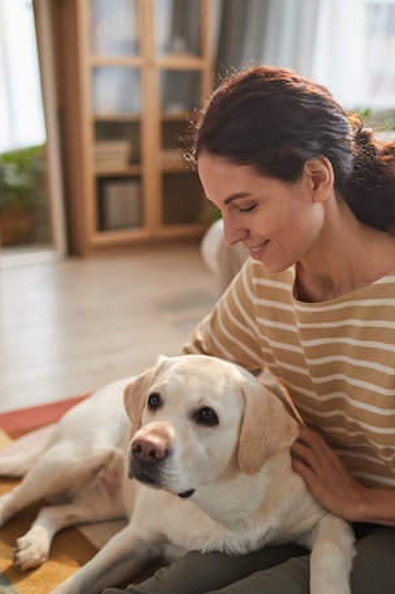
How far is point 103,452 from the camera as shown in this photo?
1.68 meters

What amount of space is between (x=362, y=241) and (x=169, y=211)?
427 centimetres

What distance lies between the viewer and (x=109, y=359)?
295 cm

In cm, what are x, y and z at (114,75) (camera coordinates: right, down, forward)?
(-56, -149, 506)

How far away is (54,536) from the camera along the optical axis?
1686 millimetres

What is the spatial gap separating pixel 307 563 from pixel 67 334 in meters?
2.25

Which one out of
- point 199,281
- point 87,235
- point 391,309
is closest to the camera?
point 391,309

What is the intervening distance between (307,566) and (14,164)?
14.2 feet

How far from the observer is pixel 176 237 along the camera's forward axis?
5509mm

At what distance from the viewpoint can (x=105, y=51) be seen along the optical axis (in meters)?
4.98

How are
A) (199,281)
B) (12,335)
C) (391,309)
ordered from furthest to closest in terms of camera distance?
(199,281) → (12,335) → (391,309)

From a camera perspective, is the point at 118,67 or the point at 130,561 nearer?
the point at 130,561

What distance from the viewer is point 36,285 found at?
4.34 meters

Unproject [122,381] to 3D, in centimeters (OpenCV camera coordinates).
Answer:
(-19, 21, 190)

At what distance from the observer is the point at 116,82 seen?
16.7 feet

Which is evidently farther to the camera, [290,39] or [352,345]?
[290,39]

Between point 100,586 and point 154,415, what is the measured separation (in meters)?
0.39

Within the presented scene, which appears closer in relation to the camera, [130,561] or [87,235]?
[130,561]

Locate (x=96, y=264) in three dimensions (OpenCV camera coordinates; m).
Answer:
(-0.66, -0.21, 4.92)

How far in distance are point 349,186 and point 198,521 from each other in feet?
2.15

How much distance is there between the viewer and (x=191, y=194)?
221 inches

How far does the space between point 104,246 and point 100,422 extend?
358 cm

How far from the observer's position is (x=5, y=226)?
17.0 ft
